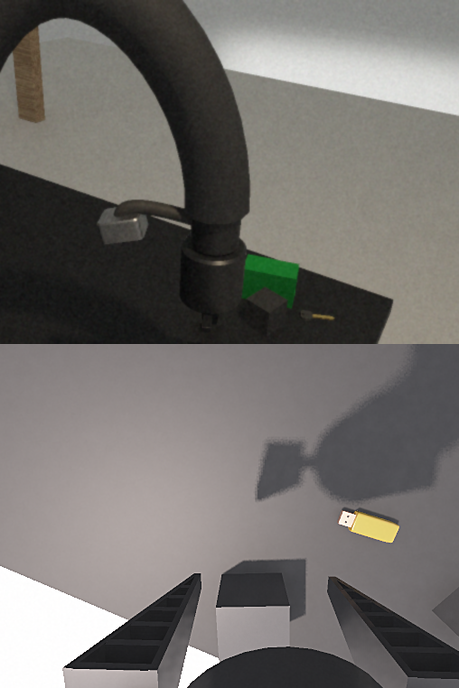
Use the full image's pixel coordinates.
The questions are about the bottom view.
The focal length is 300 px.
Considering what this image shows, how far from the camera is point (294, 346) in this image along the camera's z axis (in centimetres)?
23.2

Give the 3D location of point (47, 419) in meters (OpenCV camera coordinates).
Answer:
(-0.152, -0.081, 0.259)

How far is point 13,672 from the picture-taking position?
4.515 feet

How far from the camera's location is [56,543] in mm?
289

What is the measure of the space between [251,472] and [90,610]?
1.241 m

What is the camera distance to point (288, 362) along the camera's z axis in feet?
0.772

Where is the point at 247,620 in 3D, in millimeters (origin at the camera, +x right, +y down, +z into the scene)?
(14, 80, 235)

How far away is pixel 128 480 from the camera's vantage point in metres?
0.269

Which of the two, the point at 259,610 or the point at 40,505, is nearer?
the point at 259,610

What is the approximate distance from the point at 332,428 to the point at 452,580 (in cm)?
18.3

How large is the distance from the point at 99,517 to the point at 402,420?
0.273 meters

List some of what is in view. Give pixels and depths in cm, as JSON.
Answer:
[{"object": "USB stick", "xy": [368, 526], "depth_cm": 25.7}, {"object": "cube", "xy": [251, 613], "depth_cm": 23.3}]

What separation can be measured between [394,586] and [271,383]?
0.215 m

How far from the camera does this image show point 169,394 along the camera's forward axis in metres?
0.247

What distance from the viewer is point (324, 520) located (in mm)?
268

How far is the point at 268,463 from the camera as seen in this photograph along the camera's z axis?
0.845ft
